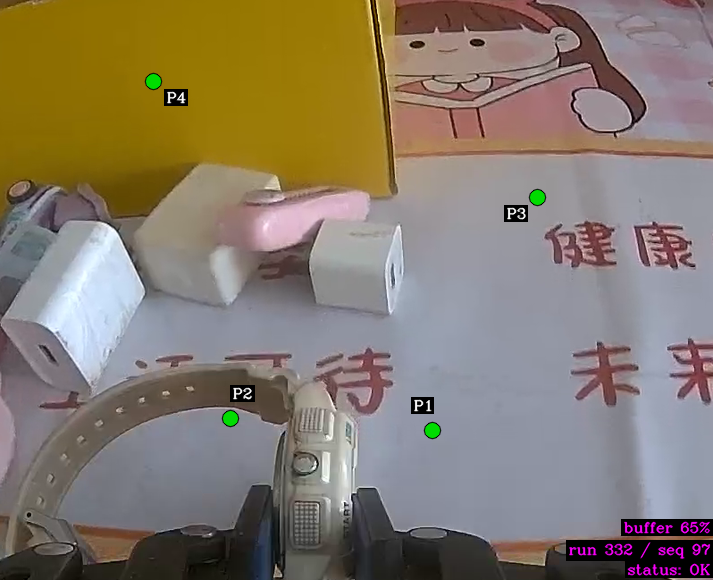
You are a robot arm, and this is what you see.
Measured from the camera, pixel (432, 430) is 21.3 cm away.
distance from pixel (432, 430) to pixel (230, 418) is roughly 7.0 cm
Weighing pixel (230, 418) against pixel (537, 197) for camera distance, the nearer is pixel (230, 418).
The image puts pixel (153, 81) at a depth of 24.9 cm.
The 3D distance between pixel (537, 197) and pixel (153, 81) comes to 16.9 cm.
